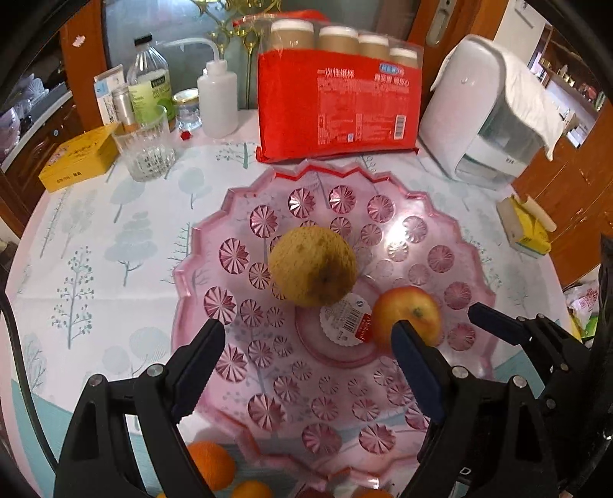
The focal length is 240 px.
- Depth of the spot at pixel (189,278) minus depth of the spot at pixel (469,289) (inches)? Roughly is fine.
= -2
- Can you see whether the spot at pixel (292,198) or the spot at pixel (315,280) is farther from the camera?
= spot at pixel (292,198)
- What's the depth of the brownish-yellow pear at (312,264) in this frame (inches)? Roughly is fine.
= 6
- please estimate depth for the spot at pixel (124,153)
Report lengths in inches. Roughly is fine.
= 9
